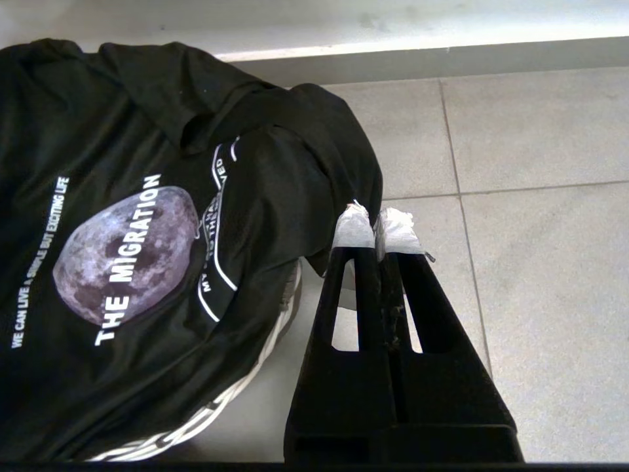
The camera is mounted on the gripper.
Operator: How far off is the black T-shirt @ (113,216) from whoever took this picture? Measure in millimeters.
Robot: Around 378 millimeters.
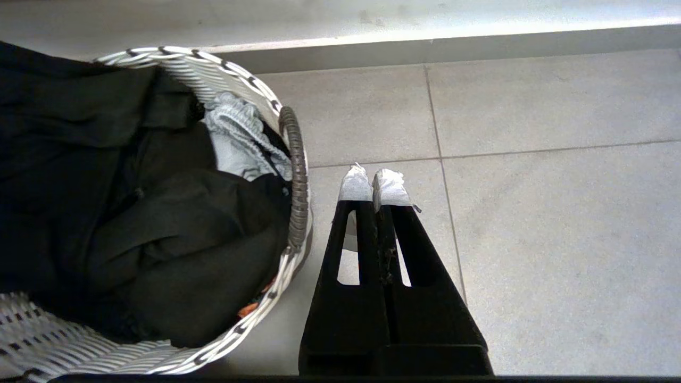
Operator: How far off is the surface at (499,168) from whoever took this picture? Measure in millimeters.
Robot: Around 685 millimeters.
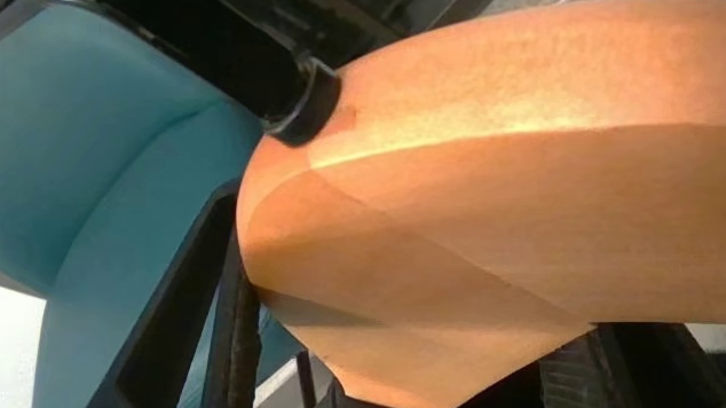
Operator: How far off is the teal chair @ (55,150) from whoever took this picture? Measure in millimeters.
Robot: Around 900 millimeters.
